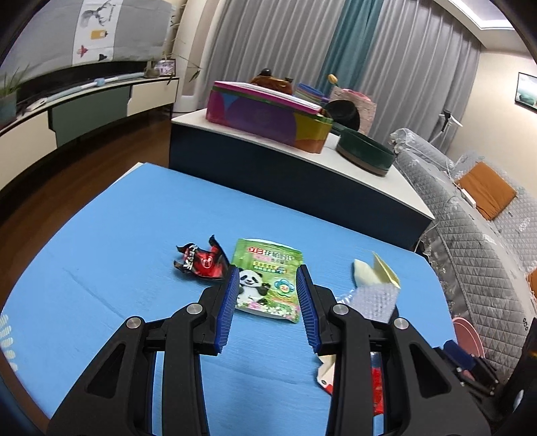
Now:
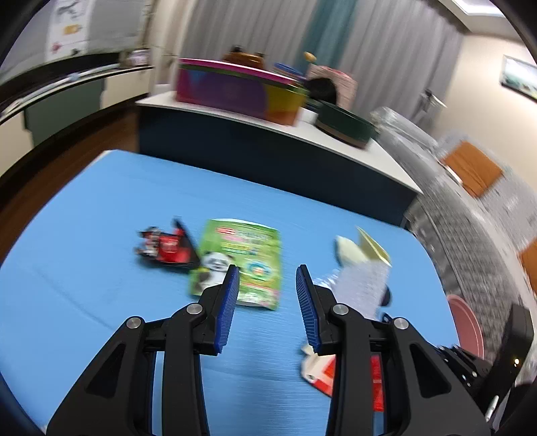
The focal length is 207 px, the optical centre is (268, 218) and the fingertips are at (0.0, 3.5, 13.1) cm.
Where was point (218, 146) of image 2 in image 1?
[247, 169]
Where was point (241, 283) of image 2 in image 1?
[268, 298]
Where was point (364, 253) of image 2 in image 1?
[378, 275]
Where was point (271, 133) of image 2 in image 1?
[297, 160]
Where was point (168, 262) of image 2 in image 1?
[204, 276]
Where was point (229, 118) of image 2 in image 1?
[258, 143]
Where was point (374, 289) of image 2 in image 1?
[383, 308]
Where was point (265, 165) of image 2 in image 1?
[290, 189]
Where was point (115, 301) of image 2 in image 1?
[152, 308]
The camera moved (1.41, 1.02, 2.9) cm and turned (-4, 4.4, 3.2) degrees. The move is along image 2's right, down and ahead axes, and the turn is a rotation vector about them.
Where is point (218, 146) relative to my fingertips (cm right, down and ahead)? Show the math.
Match in image 1: (247, 169)
Lens distortion: too large to triangulate
Depth by eye ≈ 32.9 cm
Right of the camera ≈ -8.5 cm
Down from the camera ≈ -12.2 cm
From the fingertips = (right, down, depth) − fingertips = (-8.5, -12.2, 32.9) − (0.0, 3.5, 13.1) = (-8.5, -15.7, 19.8) cm
Between the fingers? no
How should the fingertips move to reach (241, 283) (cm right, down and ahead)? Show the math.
Match in image 1: (268, 298)
Lens distortion: too large to triangulate
Depth by eye ≈ 19.3 cm
Right of the camera ≈ -2.7 cm
Down from the camera ≈ 6.3 cm
From the fingertips = (right, down, depth) − fingertips = (-2.7, 6.3, 19.3) − (0.0, 3.5, 13.1) = (-2.7, 2.8, 6.2) cm
Between the fingers? no
